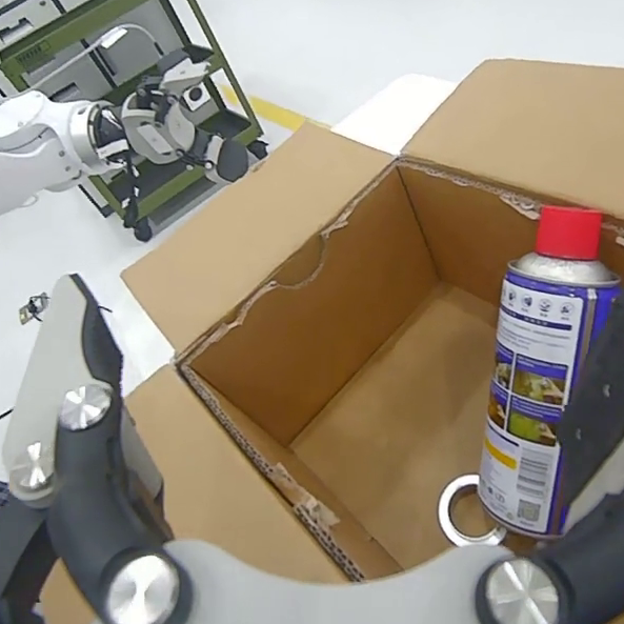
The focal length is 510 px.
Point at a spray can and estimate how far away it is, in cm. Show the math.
Position in the image: (540, 388)
Edges: (503, 524), (579, 209)
Apparent span = sqrt((579 - 503)^2 + (524 - 209)^2) = 324 px
True span ≈ 19.5 cm
Depth = focal length * true span / apparent span = 510 * 19.5 / 324 = 30.7 cm
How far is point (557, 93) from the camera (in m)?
0.36
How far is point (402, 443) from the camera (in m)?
0.40
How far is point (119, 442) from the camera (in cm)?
8.1
